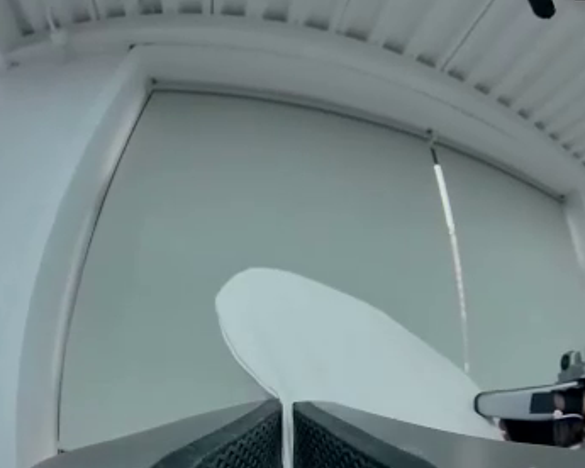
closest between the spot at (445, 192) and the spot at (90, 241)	the spot at (90, 241)
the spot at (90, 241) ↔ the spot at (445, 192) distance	6 feet
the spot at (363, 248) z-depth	4 feet
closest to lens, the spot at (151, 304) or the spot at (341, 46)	the spot at (151, 304)
